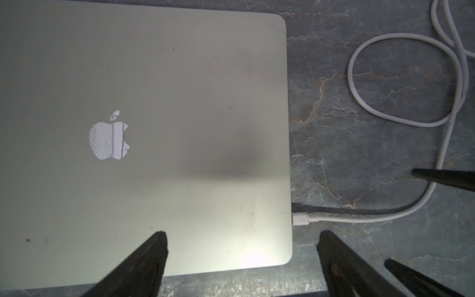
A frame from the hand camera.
How far left or right should I steer the arm to line up with the grey laptop?
Answer: Left by 7.9 cm.
Along the tool's pointing axis, how far past the tip is the grey laptop?
Answer: 6.9 cm.
To line the hand up with the Apple logo, how far left or right, and how far up or down?
Answer: Left by 10.7 cm, up by 2.8 cm.
Given the gripper's current pointing direction, how far ahead of the fingertips is the Apple logo?
Answer: 5.9 cm.
